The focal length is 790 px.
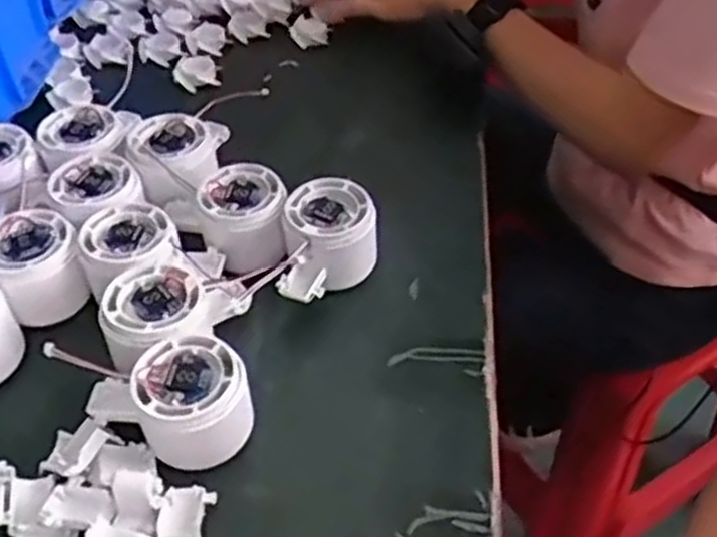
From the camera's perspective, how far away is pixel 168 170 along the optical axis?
53.5cm

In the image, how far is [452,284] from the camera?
0.531m

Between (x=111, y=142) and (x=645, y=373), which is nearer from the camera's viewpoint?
(x=111, y=142)

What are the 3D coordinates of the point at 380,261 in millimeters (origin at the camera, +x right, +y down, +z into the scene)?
(15, -4, 530)

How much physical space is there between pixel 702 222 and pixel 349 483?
1.515 ft

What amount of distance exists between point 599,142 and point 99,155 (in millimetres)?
402

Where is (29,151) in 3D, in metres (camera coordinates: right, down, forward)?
(-0.225, -0.080, 0.557)

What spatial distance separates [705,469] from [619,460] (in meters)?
0.119

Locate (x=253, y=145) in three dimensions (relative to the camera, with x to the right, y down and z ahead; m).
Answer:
(-0.081, -0.095, 0.617)

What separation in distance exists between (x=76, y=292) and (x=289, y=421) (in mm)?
159

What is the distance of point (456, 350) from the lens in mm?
482

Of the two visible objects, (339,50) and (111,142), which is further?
(339,50)

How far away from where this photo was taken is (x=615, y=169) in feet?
2.288

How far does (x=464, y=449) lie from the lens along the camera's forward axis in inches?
17.04

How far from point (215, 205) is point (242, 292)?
5.8cm

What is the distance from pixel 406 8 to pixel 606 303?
13.71 inches

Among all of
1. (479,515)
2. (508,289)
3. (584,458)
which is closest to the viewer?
(479,515)

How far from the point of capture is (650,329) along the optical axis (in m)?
0.800

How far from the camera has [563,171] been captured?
0.736 m

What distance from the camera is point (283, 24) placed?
0.754 metres

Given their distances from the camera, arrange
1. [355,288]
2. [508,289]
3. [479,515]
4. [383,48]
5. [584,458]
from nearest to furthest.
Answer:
1. [479,515]
2. [355,288]
3. [383,48]
4. [508,289]
5. [584,458]

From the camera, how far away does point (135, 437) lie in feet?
1.421

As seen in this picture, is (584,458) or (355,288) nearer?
(355,288)
